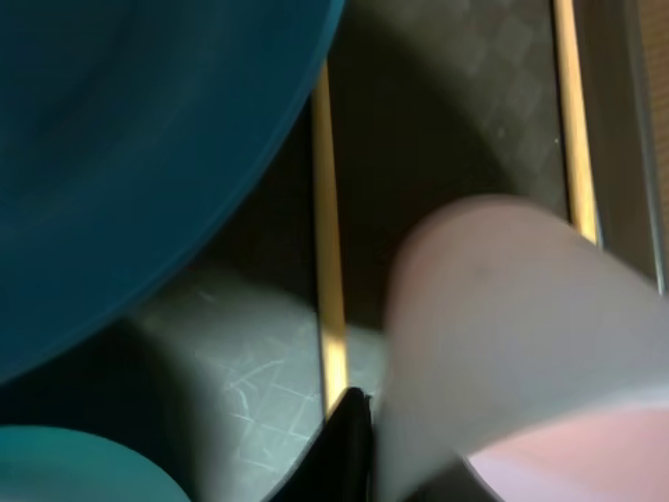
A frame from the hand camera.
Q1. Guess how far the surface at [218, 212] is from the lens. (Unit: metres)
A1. 0.081

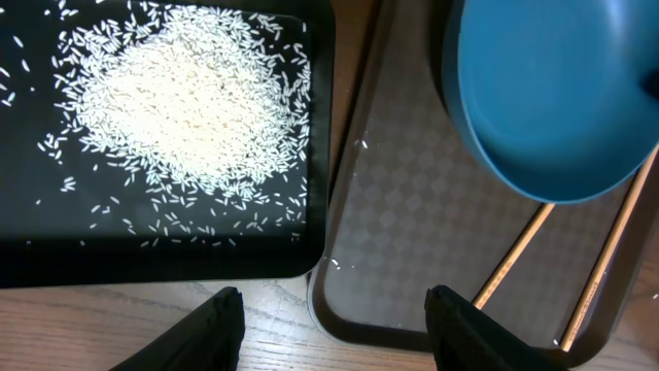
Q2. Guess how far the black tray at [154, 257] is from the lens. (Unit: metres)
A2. 0.235

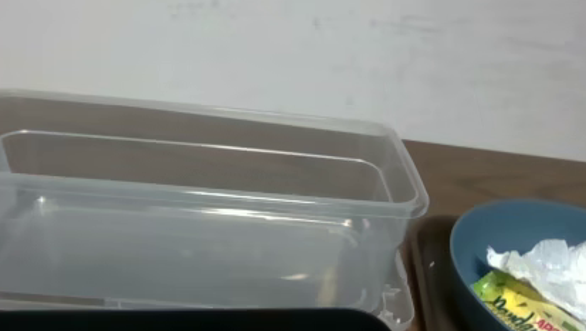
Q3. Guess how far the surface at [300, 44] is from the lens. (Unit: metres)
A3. 0.567

